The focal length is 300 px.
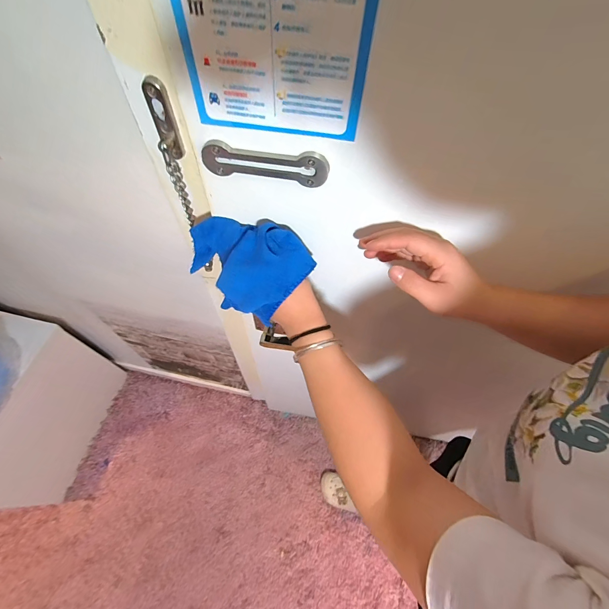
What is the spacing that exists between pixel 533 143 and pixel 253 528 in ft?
4.369

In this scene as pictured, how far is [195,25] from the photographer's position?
22.1 centimetres

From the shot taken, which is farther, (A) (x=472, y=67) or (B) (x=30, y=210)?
(B) (x=30, y=210)

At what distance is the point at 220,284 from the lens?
345mm

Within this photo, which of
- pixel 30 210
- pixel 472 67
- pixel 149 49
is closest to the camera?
pixel 149 49

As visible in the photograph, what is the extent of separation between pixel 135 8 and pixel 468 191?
509 millimetres

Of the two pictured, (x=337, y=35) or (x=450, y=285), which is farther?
(x=450, y=285)

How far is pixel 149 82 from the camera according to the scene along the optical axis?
282 millimetres

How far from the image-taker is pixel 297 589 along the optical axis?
1.014 metres

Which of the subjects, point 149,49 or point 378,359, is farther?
point 378,359

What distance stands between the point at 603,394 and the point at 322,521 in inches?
45.46

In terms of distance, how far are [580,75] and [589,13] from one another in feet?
0.251

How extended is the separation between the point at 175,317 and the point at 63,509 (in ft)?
3.079

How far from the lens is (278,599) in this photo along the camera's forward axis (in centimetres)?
99.4

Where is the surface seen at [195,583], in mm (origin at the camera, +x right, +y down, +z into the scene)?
(-363, 931, 1016)

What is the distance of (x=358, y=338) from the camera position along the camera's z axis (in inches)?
24.28

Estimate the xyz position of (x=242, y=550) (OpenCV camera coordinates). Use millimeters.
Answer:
(-217, 856, 1058)

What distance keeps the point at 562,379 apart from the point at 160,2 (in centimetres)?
43.7

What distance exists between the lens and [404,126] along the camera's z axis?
49.0 cm

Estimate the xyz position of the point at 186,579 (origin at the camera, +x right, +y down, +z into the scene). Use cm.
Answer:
(-39.6, 92.2, 102.0)

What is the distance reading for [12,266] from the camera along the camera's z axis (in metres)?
0.728

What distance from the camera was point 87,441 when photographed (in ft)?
3.930

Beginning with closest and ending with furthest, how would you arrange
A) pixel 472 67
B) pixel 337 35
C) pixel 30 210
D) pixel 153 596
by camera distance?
pixel 337 35, pixel 472 67, pixel 30 210, pixel 153 596
